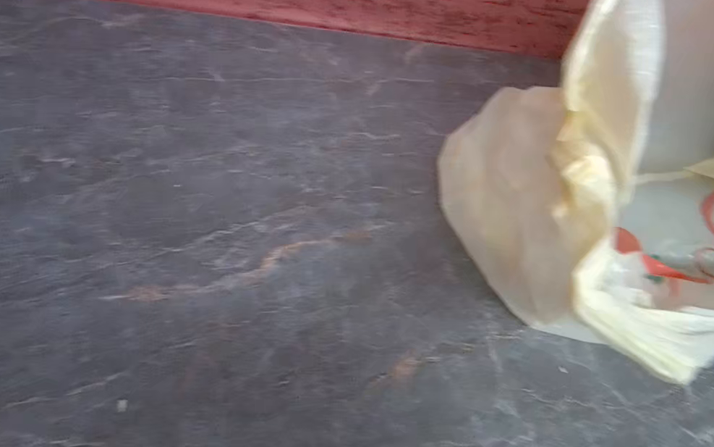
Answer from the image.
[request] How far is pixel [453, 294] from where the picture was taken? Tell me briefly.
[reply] Around 13.3 inches.
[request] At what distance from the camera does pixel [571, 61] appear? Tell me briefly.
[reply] Around 8.3 inches.
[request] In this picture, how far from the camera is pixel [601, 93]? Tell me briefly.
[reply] I'd estimate 7.8 inches.
